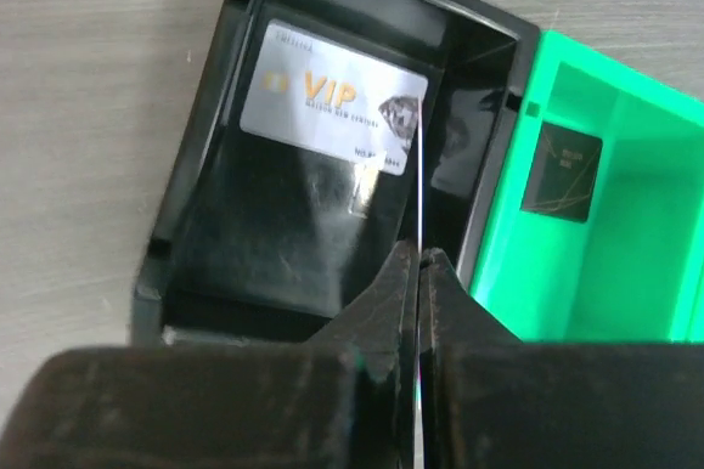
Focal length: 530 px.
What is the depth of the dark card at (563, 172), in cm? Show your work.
Actual size ≈ 5.4 cm
Edges: (553, 217), (573, 130)
Size in the image = √((573 - 553)² + (217 - 130)²) = 89 px
Depth = focal length · actual size / size in the image = 530 · 5.4 / 89 = 32.2 cm
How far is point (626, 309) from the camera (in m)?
0.286
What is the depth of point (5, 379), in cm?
22.4
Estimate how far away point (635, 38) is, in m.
0.336
